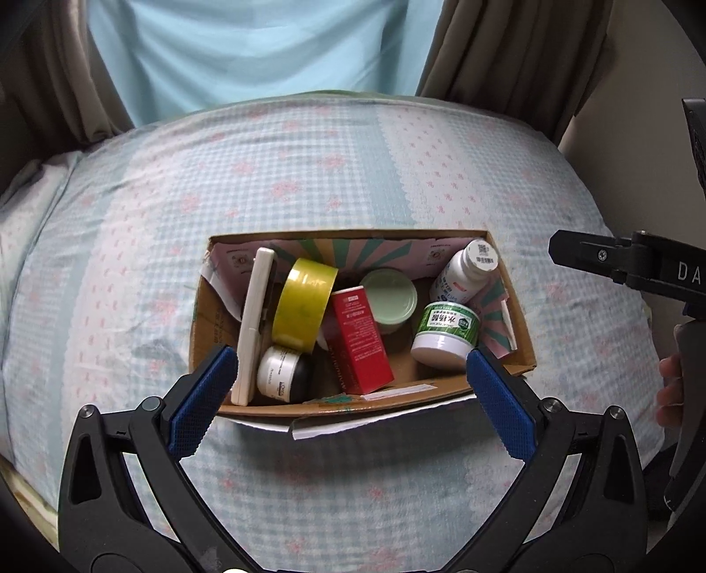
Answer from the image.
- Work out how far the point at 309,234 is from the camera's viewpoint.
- 26 centimeters
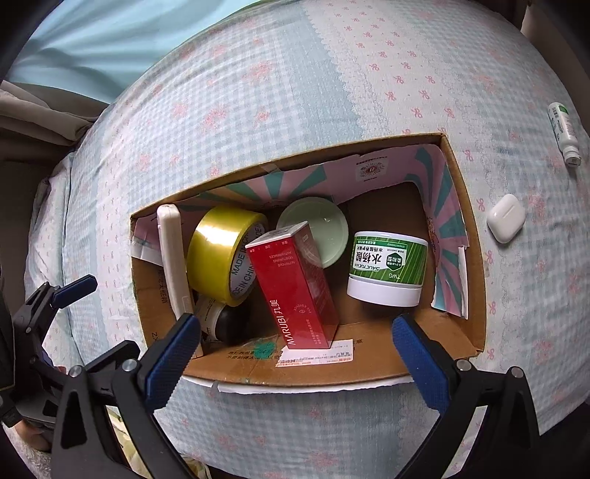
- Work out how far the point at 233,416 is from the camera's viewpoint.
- 25 centimeters
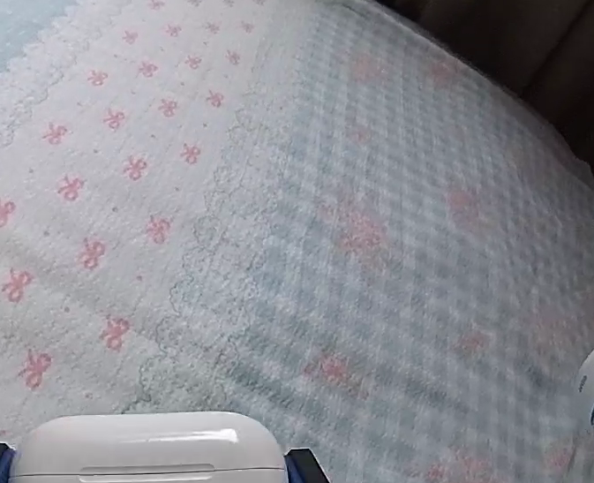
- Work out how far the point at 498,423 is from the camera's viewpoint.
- 30 centimeters
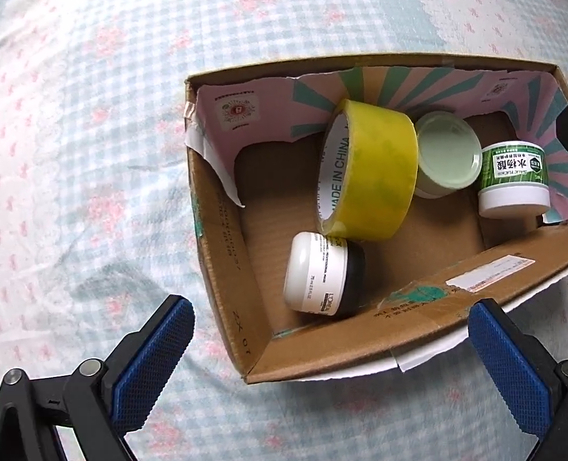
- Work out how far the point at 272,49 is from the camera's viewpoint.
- 26 centimeters
